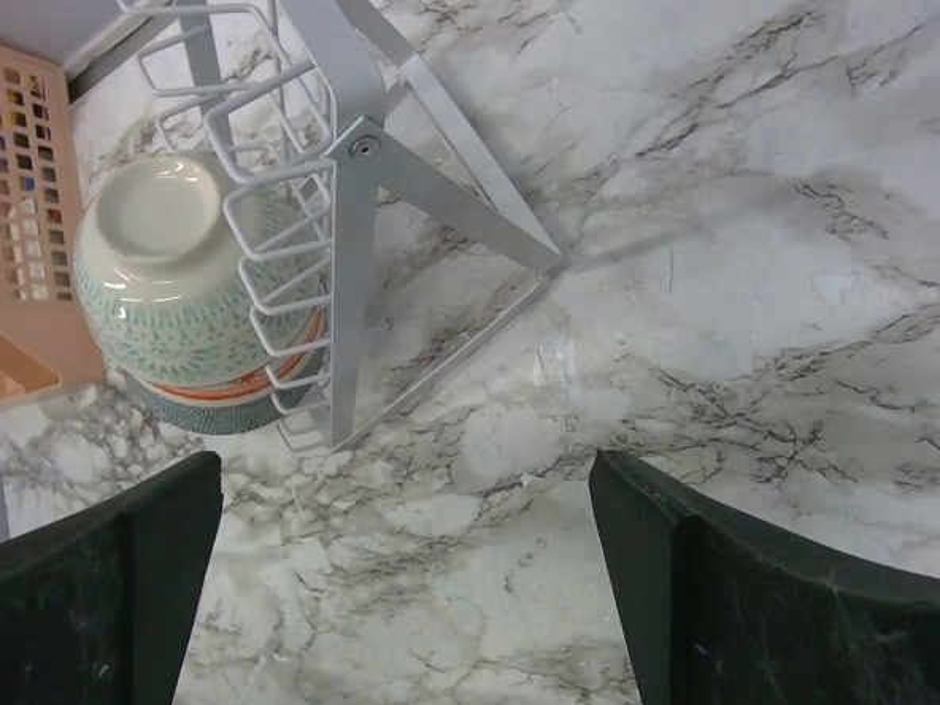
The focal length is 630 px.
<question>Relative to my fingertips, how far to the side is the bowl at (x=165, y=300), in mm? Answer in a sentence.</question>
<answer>Seen from the wrist camera, the bowl at (x=165, y=300) is offset from the fingertips by 102 millimetres left.</answer>
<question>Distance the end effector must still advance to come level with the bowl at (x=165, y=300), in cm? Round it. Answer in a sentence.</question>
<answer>The along-axis distance from the fingertips to the bowl at (x=165, y=300) works out to 11 centimetres.</answer>
